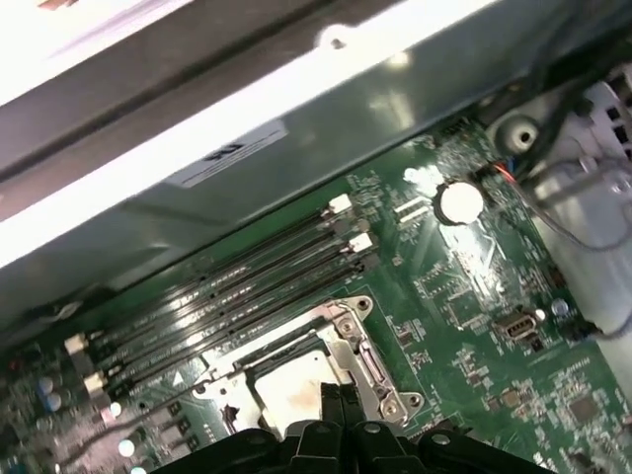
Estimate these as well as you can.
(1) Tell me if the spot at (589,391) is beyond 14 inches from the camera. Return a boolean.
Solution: False
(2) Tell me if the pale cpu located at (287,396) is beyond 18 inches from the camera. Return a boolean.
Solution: False
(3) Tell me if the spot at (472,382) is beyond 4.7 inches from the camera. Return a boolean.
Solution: True
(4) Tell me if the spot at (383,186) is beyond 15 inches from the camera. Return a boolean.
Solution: False
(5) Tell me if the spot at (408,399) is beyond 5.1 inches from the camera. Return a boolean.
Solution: True
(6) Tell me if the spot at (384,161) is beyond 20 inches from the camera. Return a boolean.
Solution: False
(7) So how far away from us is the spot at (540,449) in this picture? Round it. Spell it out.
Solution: Eight inches
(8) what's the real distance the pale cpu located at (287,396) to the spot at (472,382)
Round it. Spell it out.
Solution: Four inches
